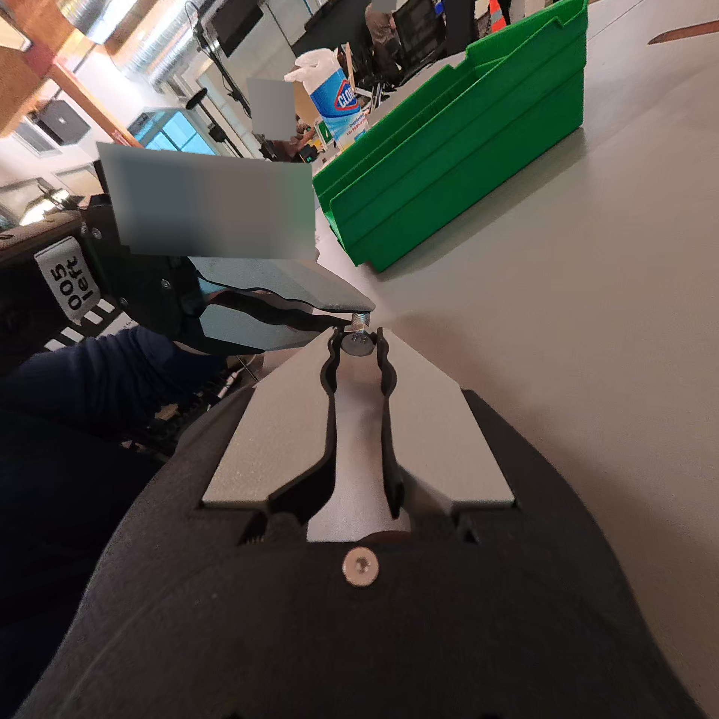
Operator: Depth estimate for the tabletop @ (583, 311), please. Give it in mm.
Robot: 189
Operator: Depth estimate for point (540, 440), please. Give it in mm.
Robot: 157
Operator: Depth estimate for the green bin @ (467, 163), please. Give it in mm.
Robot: 314
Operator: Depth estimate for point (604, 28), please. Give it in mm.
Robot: 457
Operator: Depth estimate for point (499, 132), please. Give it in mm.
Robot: 303
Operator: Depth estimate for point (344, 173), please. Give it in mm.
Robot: 473
